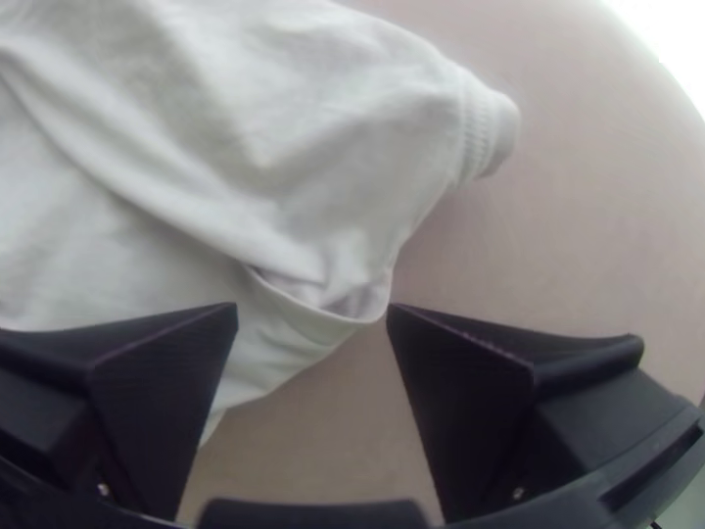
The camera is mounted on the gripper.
| distance camera to pixel (556, 143) | 0.142 m |
| pixel (113, 112) depth from viewpoint | 0.112 m |
| pixel (178, 111) / pixel (556, 143) distance | 0.181 m |
| pixel (472, 238) distance from lens | 0.144 m |
